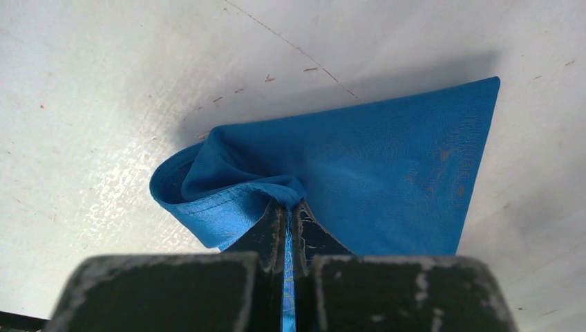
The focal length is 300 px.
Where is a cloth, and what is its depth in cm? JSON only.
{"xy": [360, 167], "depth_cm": 16.1}
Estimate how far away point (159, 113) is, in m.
0.144
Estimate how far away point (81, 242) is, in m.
0.198
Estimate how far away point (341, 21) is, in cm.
12.5
